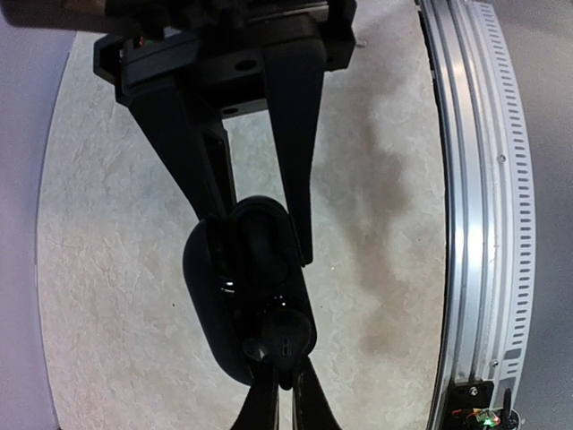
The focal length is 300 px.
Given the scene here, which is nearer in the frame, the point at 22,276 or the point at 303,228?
the point at 303,228

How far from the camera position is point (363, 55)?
383mm

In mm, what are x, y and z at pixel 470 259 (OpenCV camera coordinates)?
(234, 61, 332)

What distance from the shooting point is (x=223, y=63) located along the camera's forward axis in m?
0.091

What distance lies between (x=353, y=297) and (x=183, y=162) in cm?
30.9

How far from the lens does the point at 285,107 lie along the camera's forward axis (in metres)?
0.093

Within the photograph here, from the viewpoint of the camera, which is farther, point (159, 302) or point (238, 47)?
point (159, 302)

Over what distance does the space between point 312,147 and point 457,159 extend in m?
0.330

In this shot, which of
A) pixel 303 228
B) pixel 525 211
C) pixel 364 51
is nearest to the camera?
pixel 303 228

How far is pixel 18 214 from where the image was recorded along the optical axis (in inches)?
17.38

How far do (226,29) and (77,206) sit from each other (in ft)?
1.651

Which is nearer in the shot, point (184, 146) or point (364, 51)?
point (184, 146)

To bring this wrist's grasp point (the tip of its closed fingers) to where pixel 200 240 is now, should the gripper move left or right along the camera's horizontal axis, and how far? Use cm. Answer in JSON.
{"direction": "left", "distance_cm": 2.7}

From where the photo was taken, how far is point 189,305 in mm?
394

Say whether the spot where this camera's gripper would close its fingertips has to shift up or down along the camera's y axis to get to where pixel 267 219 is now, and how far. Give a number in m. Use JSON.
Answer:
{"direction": "up", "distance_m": 0.050}

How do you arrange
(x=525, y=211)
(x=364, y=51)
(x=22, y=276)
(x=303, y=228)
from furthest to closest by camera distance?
(x=22, y=276), (x=364, y=51), (x=525, y=211), (x=303, y=228)

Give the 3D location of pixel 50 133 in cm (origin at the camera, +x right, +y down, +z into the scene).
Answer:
(-48.2, -15.9, 48.9)

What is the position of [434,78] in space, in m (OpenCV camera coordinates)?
(0.210, -0.185, 0.364)

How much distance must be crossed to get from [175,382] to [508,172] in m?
0.559

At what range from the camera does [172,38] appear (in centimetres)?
8.8

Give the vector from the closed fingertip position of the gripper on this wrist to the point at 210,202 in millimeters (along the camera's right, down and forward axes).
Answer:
(-26, -55, 11)

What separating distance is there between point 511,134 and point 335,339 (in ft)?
1.201

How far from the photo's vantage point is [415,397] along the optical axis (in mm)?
326

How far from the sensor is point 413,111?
0.363 metres

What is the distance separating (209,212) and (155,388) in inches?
17.22

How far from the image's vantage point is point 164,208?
415 millimetres

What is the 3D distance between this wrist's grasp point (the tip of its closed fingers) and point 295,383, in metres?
0.015
